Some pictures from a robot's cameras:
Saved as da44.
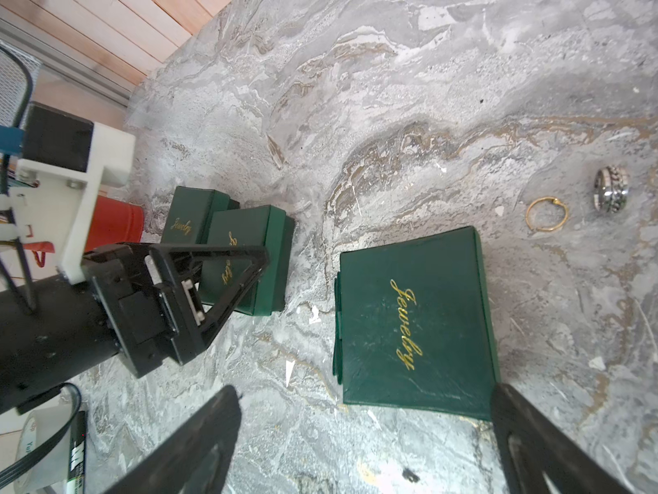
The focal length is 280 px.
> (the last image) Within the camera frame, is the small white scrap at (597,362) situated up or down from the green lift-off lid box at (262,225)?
down
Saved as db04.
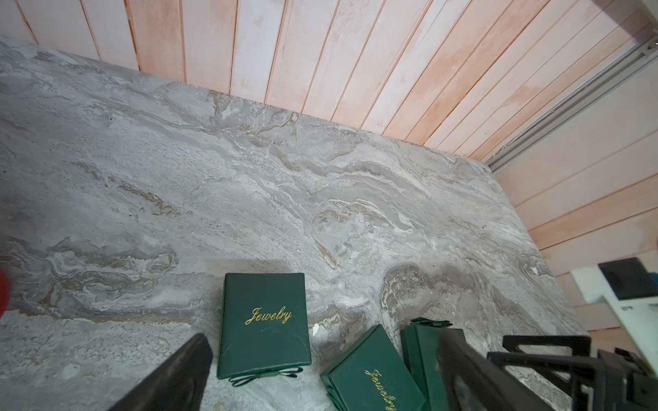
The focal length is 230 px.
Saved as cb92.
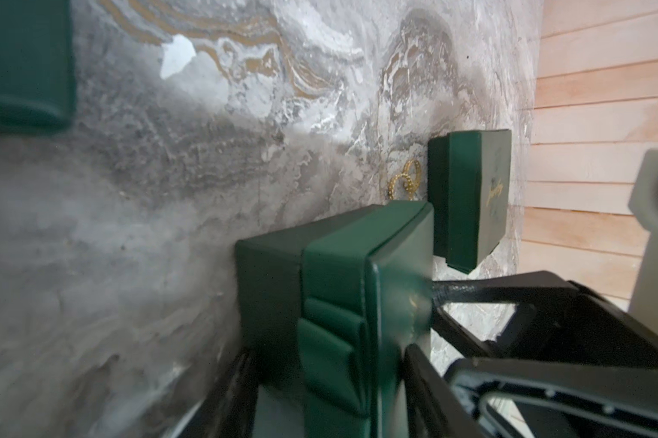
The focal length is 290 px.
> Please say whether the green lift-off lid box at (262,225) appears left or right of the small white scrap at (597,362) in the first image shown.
left
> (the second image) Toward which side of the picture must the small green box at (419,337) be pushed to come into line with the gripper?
left
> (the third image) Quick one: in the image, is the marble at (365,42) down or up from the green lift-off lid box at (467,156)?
up
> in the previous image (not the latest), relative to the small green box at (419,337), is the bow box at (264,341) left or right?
left
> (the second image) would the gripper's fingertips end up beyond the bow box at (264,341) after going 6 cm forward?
no
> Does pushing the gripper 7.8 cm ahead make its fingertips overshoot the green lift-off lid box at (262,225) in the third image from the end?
no
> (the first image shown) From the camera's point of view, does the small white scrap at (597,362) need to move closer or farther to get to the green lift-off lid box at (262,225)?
farther
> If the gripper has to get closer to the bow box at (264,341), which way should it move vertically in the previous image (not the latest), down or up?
down
